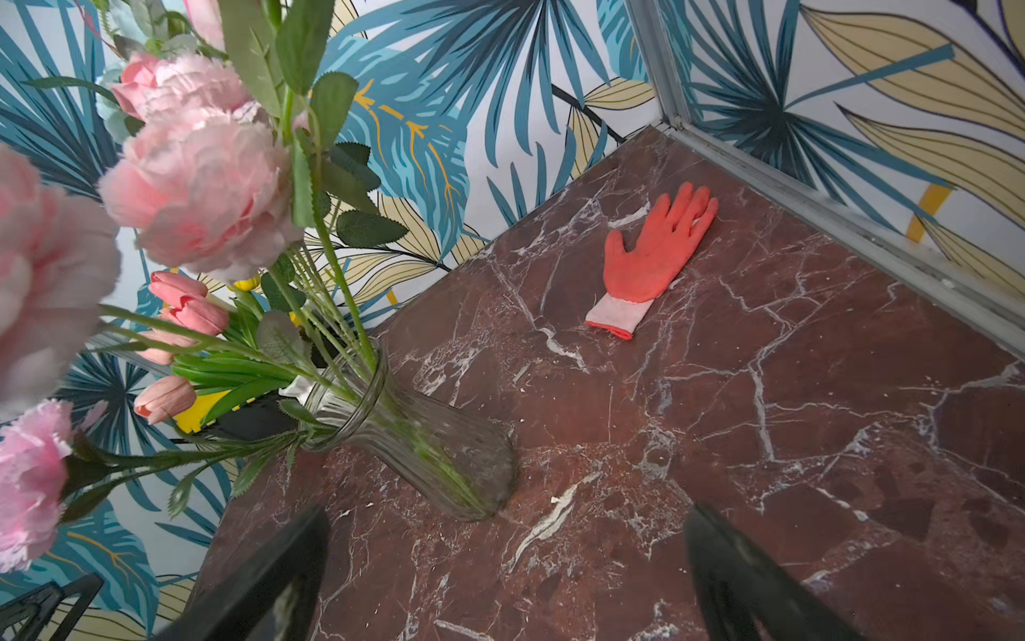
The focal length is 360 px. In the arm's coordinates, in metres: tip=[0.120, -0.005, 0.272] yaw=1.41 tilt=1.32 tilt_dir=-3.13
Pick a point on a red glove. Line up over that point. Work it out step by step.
Red glove: pixel (656, 256)
Where the gripper would land: below the picture
Error right in the picture ≈ 0.067 m
Error up in the picture ≈ 0.353 m
Picture right, in the arm's axes = (cos(yaw), sin(yaw)) = (cos(1.41), sin(1.41)) = (0.160, 0.987)
Picture up, in the arm's axes = (-sin(yaw), cos(yaw)) = (-0.987, 0.160)
Move = error right × picture right + error up × picture up = 0.067 × (0.160, 0.987) + 0.353 × (-0.987, 0.160) = (-0.338, 0.123) m
Target = tip + move = (0.120, -0.005) + (-0.338, 0.123) = (-0.218, 0.118) m
Distance to move = √((-0.338)² + 0.123²) = 0.360 m
Lined up already (within 0.02 m)? 0.360 ≥ 0.02, so no
